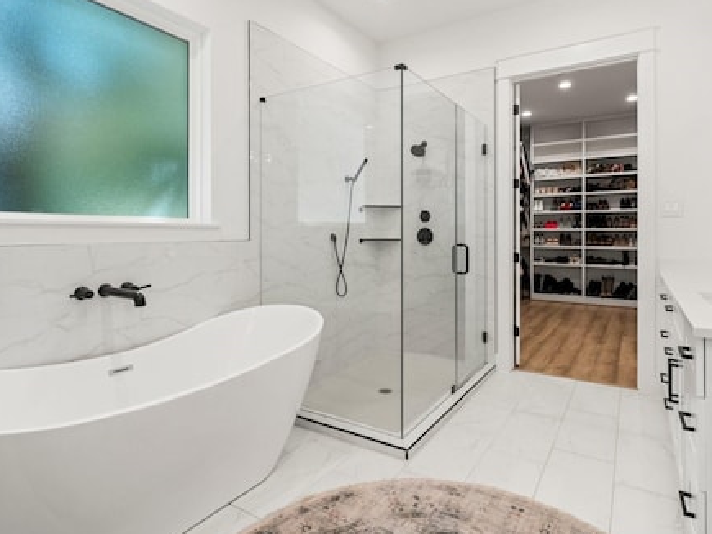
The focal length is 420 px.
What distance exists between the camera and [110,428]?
127 cm

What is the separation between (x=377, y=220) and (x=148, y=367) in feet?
5.57

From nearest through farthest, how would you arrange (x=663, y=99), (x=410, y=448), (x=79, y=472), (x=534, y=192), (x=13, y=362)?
1. (x=79, y=472)
2. (x=13, y=362)
3. (x=410, y=448)
4. (x=663, y=99)
5. (x=534, y=192)

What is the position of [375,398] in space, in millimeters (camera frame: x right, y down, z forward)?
(138, 795, 2617)

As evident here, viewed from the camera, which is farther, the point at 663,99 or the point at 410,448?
the point at 663,99

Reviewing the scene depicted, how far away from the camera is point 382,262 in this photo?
10.1 feet

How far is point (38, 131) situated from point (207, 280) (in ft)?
3.30

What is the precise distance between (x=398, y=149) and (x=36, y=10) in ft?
6.26

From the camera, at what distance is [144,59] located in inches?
87.2

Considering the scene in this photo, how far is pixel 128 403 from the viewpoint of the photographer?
2.04 m

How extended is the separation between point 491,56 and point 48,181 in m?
3.04

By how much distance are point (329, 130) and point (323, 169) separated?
11.4 inches

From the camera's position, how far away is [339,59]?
3.32 m

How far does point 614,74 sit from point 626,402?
345cm

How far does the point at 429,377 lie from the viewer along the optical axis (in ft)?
9.11

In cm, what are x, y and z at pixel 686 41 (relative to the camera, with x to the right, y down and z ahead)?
(216, -147, 245)

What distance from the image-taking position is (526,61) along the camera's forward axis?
9.85ft

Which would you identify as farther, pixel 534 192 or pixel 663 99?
pixel 534 192

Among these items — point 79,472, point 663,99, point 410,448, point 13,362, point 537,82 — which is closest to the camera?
point 79,472

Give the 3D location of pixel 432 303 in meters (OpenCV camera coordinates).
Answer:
(0.55, 0.24, 2.89)

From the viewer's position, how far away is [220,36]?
2.42 metres

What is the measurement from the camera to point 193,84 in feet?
7.85

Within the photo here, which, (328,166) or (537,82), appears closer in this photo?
(328,166)
